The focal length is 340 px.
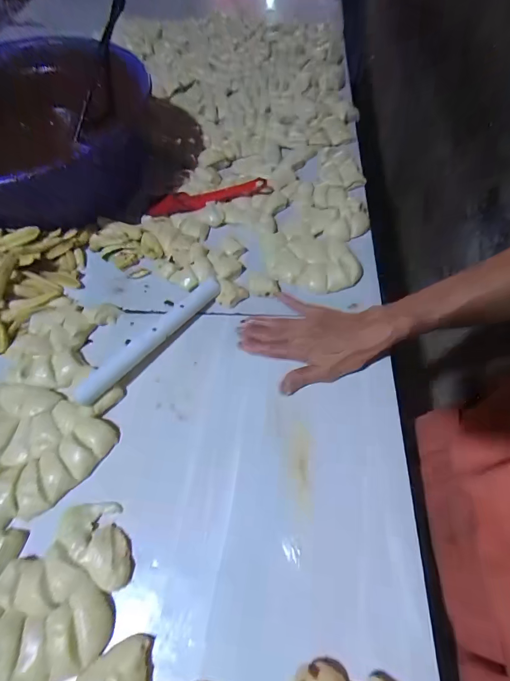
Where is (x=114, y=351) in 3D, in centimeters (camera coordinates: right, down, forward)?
(-18.8, 1.4, 45.2)

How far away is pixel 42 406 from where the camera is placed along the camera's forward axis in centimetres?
40.9

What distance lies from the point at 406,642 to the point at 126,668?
252 mm

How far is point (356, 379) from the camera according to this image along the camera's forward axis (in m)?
0.437

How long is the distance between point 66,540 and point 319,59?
3.851 ft

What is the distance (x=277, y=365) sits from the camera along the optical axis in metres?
0.455

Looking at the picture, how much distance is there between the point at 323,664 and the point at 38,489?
0.315 m

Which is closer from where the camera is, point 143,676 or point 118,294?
point 143,676

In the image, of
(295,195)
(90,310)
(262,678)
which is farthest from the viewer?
(295,195)

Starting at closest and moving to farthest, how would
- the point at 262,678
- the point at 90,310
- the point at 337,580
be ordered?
the point at 262,678
the point at 337,580
the point at 90,310

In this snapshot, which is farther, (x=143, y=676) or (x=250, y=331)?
(x=250, y=331)

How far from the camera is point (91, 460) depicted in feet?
1.244

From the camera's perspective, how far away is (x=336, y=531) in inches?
15.70

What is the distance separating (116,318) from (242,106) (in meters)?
0.574

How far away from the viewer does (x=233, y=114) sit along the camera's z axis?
747 mm

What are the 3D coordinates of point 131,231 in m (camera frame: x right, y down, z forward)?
(-0.197, -0.174, 0.538)

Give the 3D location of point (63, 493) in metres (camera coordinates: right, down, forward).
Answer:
(-0.205, 0.163, 0.361)

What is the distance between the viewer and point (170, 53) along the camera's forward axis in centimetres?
85.0

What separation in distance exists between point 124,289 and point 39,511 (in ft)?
0.984

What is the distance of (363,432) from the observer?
0.436 m

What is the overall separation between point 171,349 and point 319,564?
305 millimetres

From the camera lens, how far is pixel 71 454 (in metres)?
0.378

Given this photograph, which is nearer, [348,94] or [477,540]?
[477,540]
